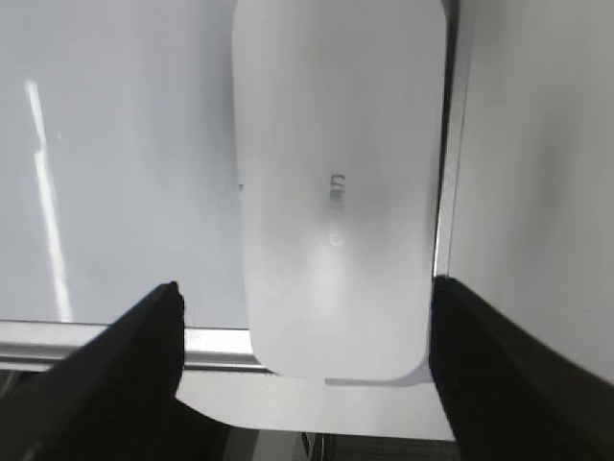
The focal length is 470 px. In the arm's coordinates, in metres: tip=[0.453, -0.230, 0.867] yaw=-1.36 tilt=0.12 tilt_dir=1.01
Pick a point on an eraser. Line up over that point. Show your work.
Eraser: at (336, 192)
Going straight down, the gripper lands at: (313, 235)
Offset right in the picture ≈ 0.007 m
Offset up in the picture ≈ 0.015 m
Picture right, in the arm's axes = (cos(yaw), sin(yaw)) = (cos(-1.36), sin(-1.36)) = (0.209, -0.978)
Picture up, in the arm's axes = (-sin(yaw), cos(yaw)) = (0.978, 0.209)
Move = offset right · picture right + offset up · picture up = 0.007 · (0.209, -0.978) + 0.015 · (0.978, 0.209) = (0.016, -0.004) m
Goal = tip + move = (0.453, -0.230) + (0.016, -0.004) = (0.469, -0.234) m
Length of the move = √(0.016² + (-0.004)²) = 0.016 m
Already lined up (within 0.02 m)? 0.016 < 0.02, so yes
